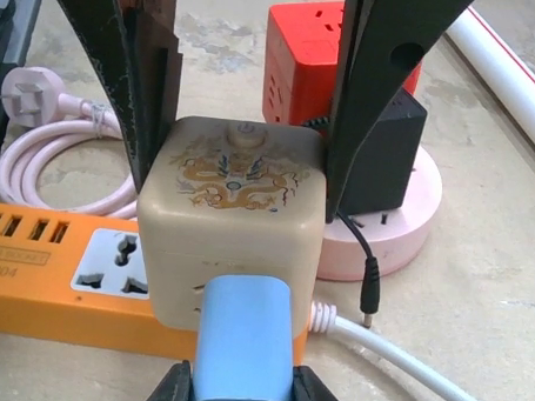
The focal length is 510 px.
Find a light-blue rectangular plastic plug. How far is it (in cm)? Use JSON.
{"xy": [242, 371], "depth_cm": 12.4}
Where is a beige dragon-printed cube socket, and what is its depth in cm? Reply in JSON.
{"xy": [232, 206], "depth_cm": 14.9}
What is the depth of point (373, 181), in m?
0.226
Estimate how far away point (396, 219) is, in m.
0.240
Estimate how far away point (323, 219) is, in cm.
15.0
